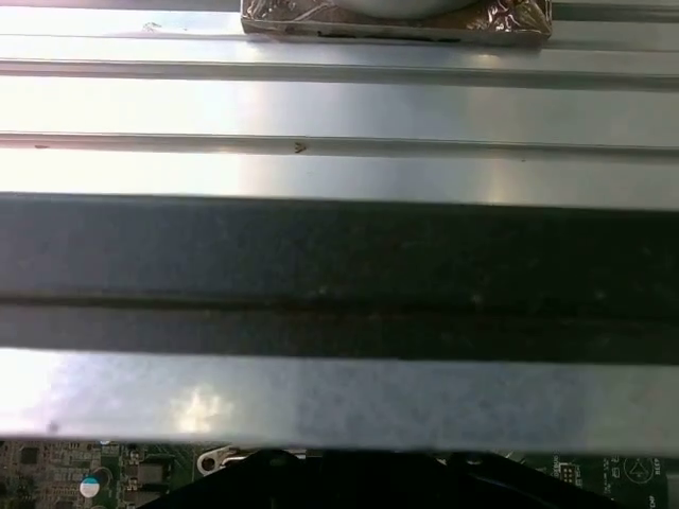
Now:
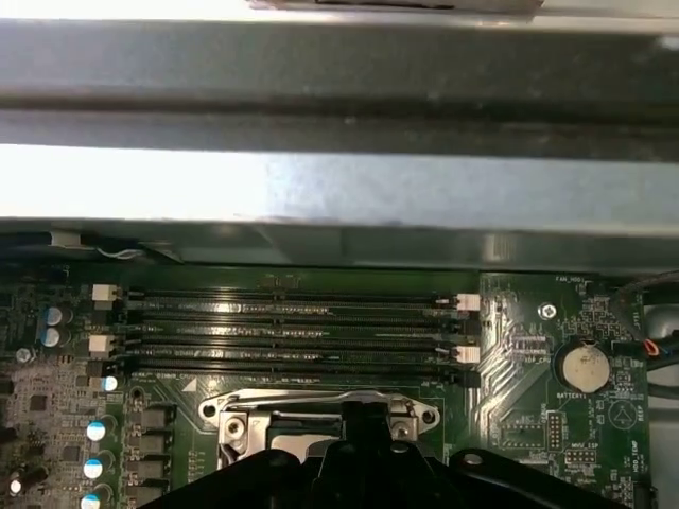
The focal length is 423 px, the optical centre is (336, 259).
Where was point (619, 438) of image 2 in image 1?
[635, 493]
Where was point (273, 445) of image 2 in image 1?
hidden
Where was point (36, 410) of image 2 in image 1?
[27, 464]
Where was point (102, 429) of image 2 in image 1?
[96, 486]
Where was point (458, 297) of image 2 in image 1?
hidden
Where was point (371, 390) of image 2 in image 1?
hidden
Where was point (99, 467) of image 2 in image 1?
out of view
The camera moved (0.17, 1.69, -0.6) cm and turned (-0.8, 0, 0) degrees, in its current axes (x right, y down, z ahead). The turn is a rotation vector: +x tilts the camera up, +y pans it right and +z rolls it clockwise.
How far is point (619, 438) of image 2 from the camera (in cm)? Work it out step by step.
In image 1: (635, 493)
Lens distortion: small
Corrected for the turn = (635, 493) rotated by (0.8, 0, 0) degrees = (633, 485)
Parallax in y = 485 - 438 = 47 px
Pixels from centre = 485 - 259 = 226 px
Depth = (focal length · move down - pixels from centre · move ahead) / parallax = (423 · 1.69 - 226 · (-0.6)) / 47 = (714.87 - (-135.6)) / 47 = 850.47 / 47 = 18.1 cm
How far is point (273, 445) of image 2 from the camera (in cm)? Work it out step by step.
In image 1: hidden, so can't triangulate
Depth by eye ≈ 17.0 cm
